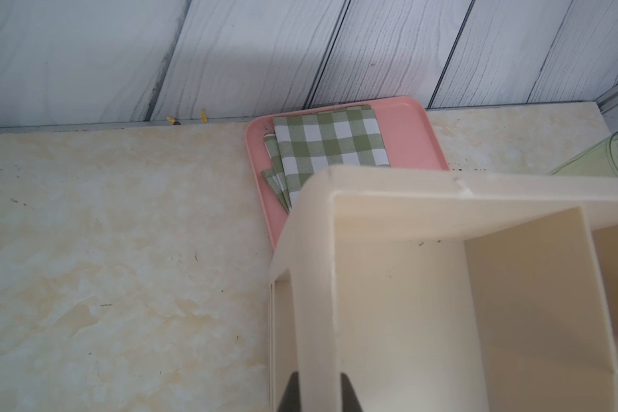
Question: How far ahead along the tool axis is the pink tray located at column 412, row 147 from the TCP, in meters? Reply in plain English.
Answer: The gripper's remaining advance to be level with the pink tray is 0.380 meters.

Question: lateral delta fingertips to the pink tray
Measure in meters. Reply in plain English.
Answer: I need to move sideways to line up with the pink tray, and the move is 0.166 meters to the right.

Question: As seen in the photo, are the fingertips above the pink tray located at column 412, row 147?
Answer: No.

